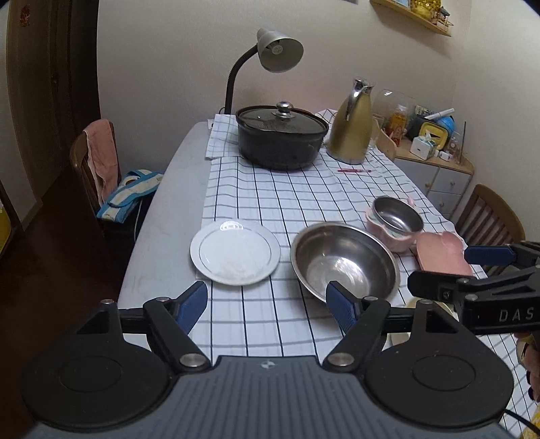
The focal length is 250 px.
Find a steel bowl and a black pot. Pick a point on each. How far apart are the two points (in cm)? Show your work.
Steel bowl: at (396, 214), depth ≈ 52.5 cm
Black pot: at (282, 137), depth ≈ 60.6 cm
Offset across the image ≈ 32.2 cm
Depth offset = 60.6 - 52.5 = 8.1 cm
Distance = √(offset across the image² + depth offset²) = √(32.2² + 8.1²) = 33.2 cm
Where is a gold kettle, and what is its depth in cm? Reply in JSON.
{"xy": [353, 121], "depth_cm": 71.8}
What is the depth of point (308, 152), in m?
0.660
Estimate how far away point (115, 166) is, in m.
0.969
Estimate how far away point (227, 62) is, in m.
0.893
